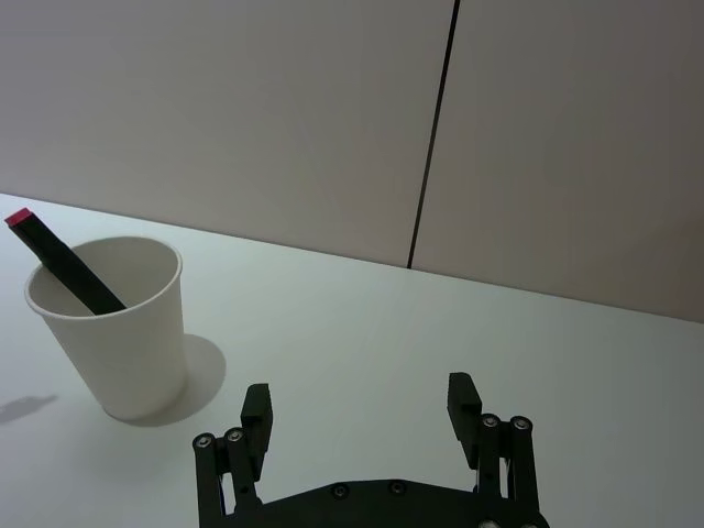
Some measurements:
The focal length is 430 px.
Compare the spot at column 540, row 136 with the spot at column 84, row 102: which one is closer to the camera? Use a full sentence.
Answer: Comparing the spot at column 540, row 136 with the spot at column 84, row 102, the nearer to the camera is the spot at column 540, row 136.
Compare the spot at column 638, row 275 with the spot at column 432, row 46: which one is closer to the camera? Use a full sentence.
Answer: Comparing the spot at column 638, row 275 with the spot at column 432, row 46, the nearer to the camera is the spot at column 432, row 46.
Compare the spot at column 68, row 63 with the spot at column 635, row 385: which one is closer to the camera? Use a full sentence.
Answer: Comparing the spot at column 68, row 63 with the spot at column 635, row 385, the nearer to the camera is the spot at column 635, row 385.
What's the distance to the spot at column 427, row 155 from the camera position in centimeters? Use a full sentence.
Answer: Along the camera's viewing axis, the spot at column 427, row 155 is 41.4 cm out.
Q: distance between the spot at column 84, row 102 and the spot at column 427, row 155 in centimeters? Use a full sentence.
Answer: The spot at column 84, row 102 and the spot at column 427, row 155 are 36.9 cm apart.
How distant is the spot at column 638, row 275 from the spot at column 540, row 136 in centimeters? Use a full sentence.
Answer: In the real scene, the spot at column 540, row 136 and the spot at column 638, row 275 are separated by 18.2 cm, point to point.
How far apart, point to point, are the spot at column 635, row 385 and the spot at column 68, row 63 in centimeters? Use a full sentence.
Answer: Measured point to point, the spot at column 635, row 385 and the spot at column 68, row 63 are 62.6 cm apart.
